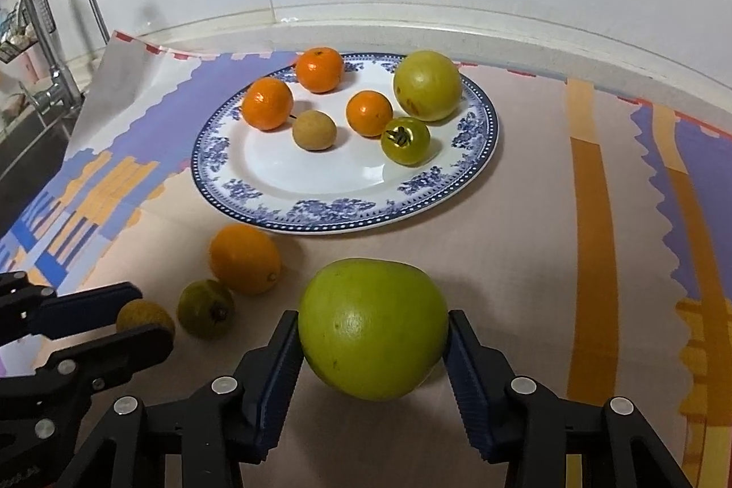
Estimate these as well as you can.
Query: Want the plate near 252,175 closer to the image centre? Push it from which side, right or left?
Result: left
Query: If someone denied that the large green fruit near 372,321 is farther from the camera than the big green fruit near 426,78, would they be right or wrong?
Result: right
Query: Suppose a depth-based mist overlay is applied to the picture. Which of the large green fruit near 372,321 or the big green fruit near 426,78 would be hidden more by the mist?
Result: the big green fruit
